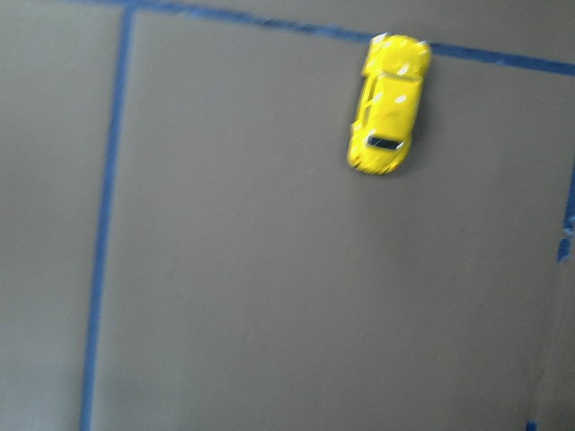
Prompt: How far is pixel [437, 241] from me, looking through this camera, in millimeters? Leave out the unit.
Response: 369

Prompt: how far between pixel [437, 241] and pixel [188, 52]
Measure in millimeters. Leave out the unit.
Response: 271

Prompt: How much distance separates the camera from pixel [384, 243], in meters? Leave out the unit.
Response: 0.370

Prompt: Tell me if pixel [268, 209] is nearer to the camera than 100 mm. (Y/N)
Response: N

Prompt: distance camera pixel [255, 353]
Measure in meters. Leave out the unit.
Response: 0.379

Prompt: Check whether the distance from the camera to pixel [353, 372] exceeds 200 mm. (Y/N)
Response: Y

